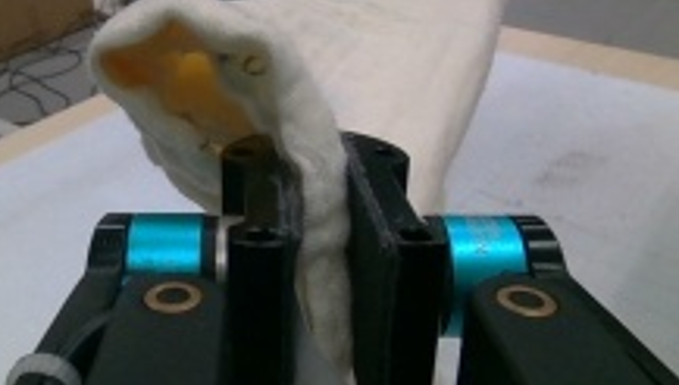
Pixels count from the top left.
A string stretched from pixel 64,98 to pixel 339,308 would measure 2.13 m.
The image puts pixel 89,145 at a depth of 0.46 m.
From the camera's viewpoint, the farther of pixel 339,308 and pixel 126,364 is pixel 339,308.
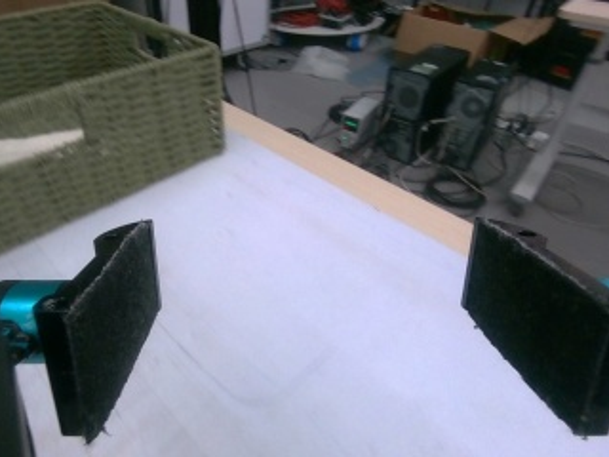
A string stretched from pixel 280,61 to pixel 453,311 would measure 2.53 m.
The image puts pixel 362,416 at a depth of 0.26 m.
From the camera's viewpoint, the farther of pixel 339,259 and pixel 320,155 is pixel 320,155.
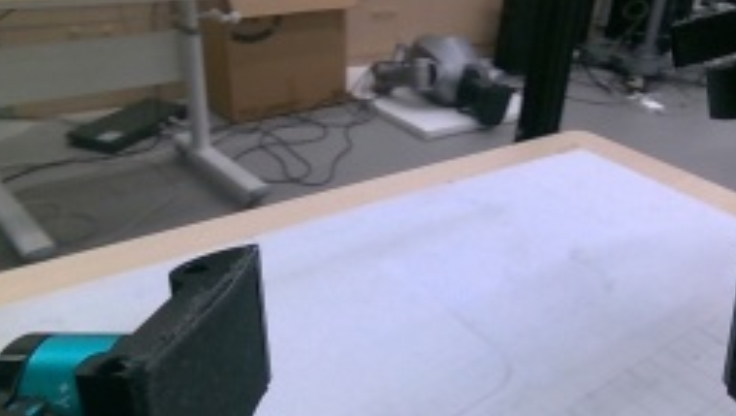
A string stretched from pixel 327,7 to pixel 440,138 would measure 0.67 m.
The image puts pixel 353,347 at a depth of 0.39 m.
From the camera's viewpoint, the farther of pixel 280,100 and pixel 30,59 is pixel 280,100.
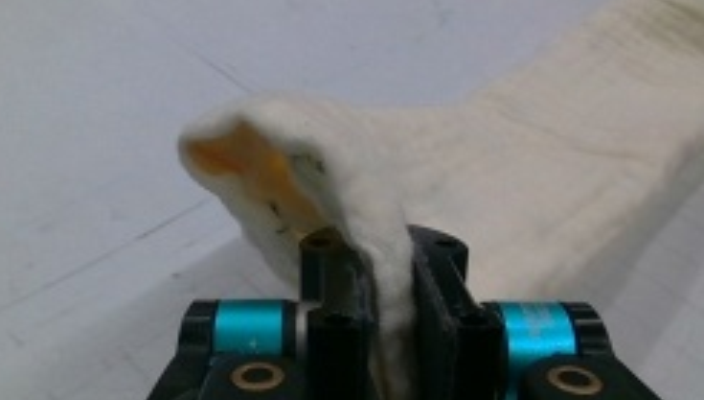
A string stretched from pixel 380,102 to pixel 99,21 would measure 0.13 m.
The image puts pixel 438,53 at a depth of 0.29 m.
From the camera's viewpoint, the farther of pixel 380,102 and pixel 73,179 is pixel 380,102.
